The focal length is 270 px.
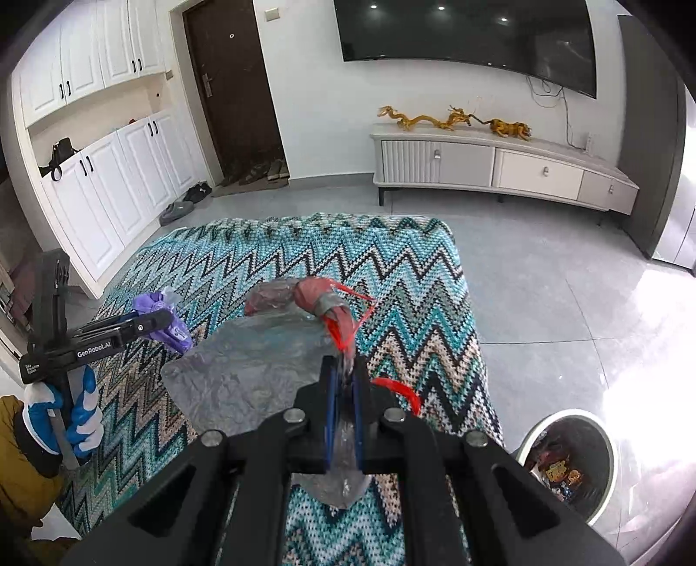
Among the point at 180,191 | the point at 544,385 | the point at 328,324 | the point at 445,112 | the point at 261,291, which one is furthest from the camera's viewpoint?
the point at 180,191

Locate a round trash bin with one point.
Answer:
[570,462]

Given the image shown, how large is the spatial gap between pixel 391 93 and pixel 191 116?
1.771 meters

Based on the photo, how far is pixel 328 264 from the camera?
0.333 meters

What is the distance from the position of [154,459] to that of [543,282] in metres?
1.220

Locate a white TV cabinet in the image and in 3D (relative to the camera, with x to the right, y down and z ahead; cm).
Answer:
(500,170), at (80.8, -63.4, 110.3)

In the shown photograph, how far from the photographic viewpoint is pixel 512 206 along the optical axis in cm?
128.0

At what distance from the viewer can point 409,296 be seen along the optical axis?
277 mm

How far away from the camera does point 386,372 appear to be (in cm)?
22.0

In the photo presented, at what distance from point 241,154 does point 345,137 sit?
1.288m

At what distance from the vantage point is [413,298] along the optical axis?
0.275 metres

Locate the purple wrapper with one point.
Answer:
[163, 305]

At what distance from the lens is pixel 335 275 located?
1.036 feet

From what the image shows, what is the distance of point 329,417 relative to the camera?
75 millimetres

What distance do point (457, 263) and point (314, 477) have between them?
290 mm

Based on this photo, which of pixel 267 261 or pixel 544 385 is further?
pixel 544 385

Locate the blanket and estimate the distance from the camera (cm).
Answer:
(405, 279), 29.7 cm

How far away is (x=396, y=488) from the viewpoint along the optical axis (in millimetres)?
150

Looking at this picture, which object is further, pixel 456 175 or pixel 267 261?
pixel 456 175

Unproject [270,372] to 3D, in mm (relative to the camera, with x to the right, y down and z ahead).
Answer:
(-36, 38, 123)

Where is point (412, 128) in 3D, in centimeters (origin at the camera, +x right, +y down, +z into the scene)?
(34.6, -83.6, 114.3)

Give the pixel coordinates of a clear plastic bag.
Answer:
(248, 375)
